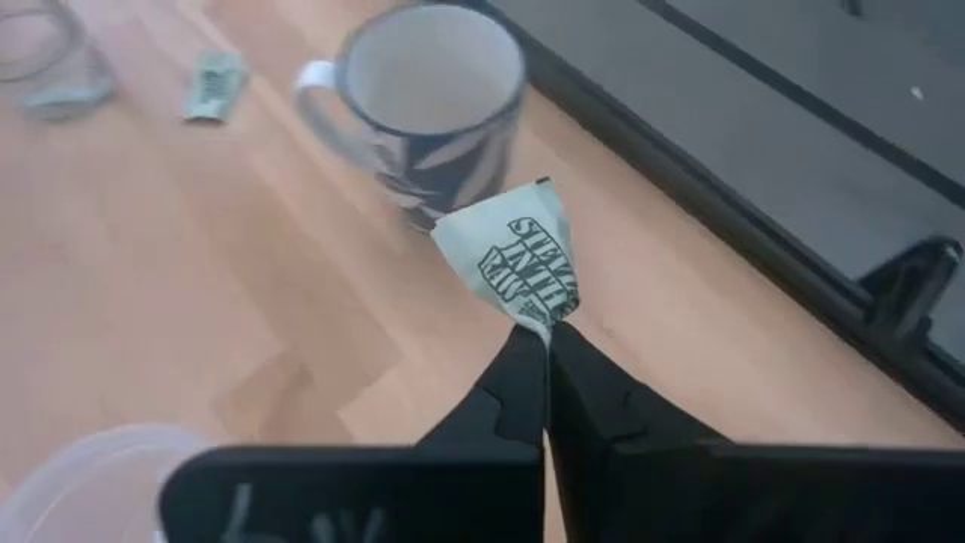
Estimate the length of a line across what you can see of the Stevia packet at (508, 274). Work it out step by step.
Actual span ≈ 2.5 cm
Edges: (470, 289), (571, 252)
Span in pixels = √((571 − 470)² + (289 − 252)²) = 108 px
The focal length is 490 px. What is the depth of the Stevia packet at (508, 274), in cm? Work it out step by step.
Depth = focal length × actual span ÷ span in pixels = 490 × 2.5 ÷ 108 = 11.3 cm
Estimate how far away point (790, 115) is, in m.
1.445
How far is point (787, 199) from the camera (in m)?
1.303
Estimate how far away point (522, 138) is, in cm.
33.8
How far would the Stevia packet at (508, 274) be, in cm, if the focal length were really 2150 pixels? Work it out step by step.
Depth = focal length × actual span ÷ span in pixels = 2150 × 2.5 ÷ 108 = 49.8 cm
